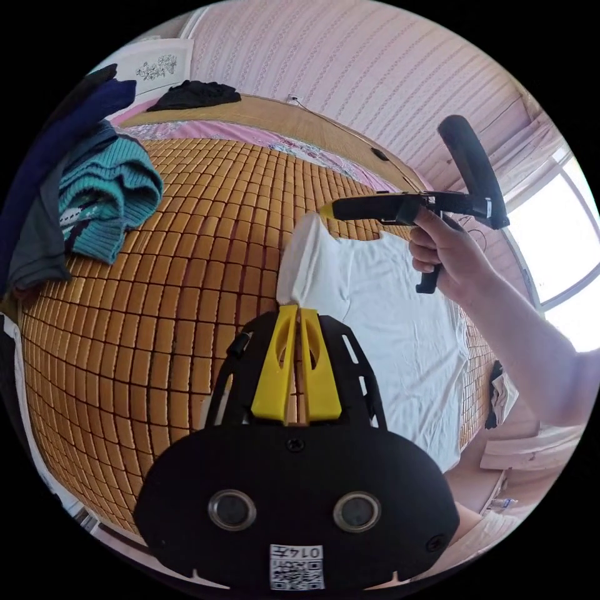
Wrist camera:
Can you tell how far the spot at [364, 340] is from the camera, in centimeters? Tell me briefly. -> The camera sees the spot at [364, 340] at a depth of 24.5 centimeters.
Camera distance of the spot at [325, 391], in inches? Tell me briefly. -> Measured from the camera, the spot at [325, 391] is 2.6 inches away.
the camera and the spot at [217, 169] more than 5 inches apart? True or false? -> True
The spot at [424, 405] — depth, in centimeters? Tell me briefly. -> Seen from the camera, the spot at [424, 405] lies at a depth of 24.9 centimeters.
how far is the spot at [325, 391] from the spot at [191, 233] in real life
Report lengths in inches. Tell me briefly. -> The distance from the spot at [191, 233] to the spot at [325, 391] is 9.4 inches.
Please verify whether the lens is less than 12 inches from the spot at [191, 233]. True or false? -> True
